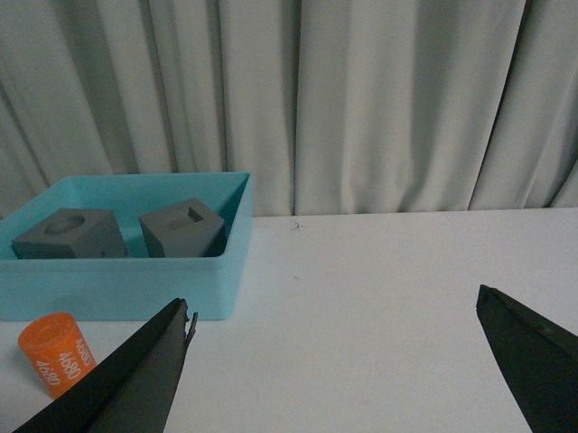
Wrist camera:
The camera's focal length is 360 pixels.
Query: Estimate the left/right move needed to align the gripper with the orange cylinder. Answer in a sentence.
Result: The TCP must translate sideways to align with the orange cylinder, by 8.8 inches to the left.
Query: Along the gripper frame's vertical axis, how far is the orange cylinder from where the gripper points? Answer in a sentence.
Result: In gripper coordinates, the vertical delta from the gripper's pointing axis to the orange cylinder is 8.1 inches down.
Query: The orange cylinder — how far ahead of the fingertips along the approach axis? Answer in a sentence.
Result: Moving straight along its axis, the tool tip reaches the level of the orange cylinder after 5.8 inches.
